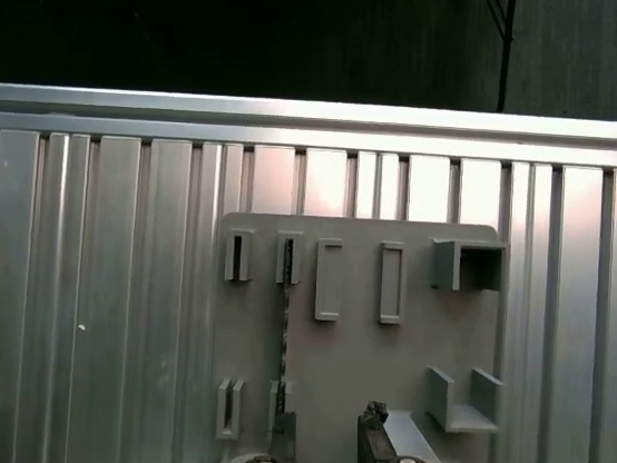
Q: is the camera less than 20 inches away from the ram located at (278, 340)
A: yes
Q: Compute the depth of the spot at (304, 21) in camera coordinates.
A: approximately 1201 millimeters
